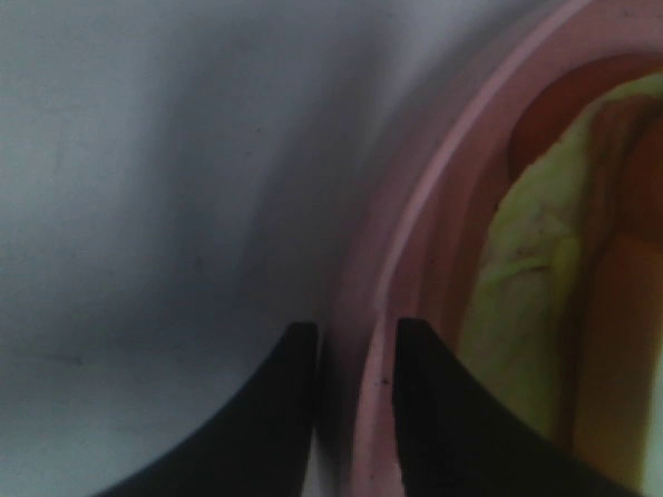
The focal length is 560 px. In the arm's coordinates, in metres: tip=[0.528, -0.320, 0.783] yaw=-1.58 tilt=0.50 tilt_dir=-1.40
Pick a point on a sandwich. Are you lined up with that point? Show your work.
Sandwich: at (535, 262)
Where the gripper would land: (312, 319)
Offset right in the picture ≈ 0.048 m
Offset up in the picture ≈ 0.016 m
Picture right, in the arm's axes = (cos(yaw), sin(yaw)) = (cos(-1.58), sin(-1.58)) = (-0.009, -1.000)
Picture up, in the arm's axes = (-sin(yaw), cos(yaw)) = (1.000, -0.009)
Move = offset right * picture right + offset up * picture up = 0.048 * (-0.009, -1.000) + 0.016 * (1.000, -0.009) = (0.016, -0.048) m
Target = tip + move = (0.528, -0.320) + (0.016, -0.048) = (0.544, -0.368) m
Distance to move = sqrt(0.016^2 + (-0.048)^2) = 0.051 m
Lined up (within 0.02 m)? 0.051 >= 0.02, so no
